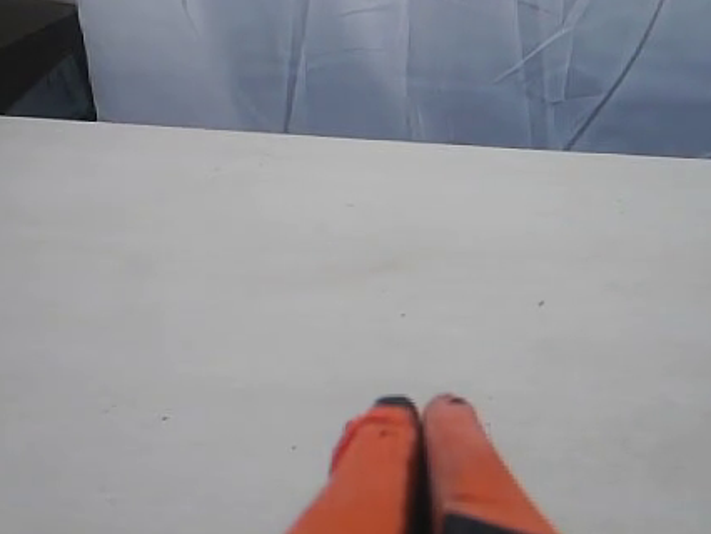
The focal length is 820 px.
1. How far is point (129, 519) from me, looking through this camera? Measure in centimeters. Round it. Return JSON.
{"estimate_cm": 35}
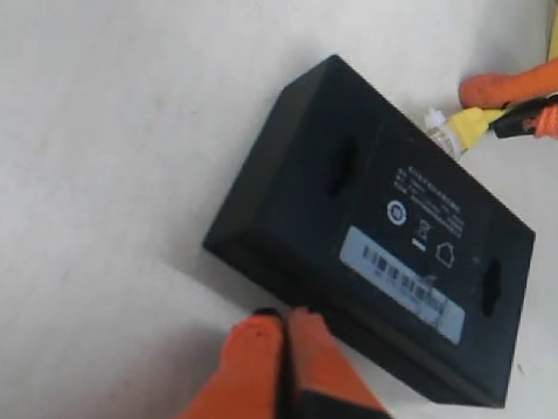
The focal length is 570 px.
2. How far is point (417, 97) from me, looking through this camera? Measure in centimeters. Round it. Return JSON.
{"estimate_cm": 19}
